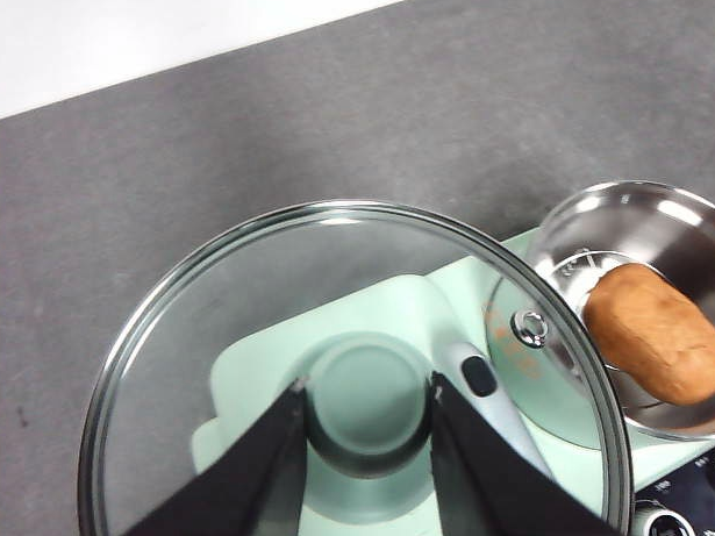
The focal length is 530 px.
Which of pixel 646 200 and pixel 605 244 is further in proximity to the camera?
pixel 605 244

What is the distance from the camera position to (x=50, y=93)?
0.50 m

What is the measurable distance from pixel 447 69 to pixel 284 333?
0.36 metres

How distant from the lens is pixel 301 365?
146 millimetres

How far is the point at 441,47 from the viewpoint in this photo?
55.3cm

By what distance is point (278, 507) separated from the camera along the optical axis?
0.278 feet

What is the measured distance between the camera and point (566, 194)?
48.8 centimetres

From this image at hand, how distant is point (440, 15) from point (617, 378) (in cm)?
42.5

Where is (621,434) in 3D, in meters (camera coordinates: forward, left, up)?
(0.155, -0.078, -0.049)

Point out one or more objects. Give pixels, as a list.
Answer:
- glass lid [221,340]

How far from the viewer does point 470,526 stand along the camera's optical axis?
0.255 feet

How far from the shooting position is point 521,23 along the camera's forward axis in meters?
0.57

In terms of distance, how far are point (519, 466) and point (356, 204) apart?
0.12m

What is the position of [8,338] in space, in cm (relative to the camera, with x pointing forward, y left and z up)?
(41.8, 27.1, -5.5)

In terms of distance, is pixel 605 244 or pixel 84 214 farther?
pixel 84 214

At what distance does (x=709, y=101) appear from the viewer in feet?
1.77

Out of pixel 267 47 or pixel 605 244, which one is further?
pixel 267 47

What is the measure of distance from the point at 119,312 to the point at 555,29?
1.699ft
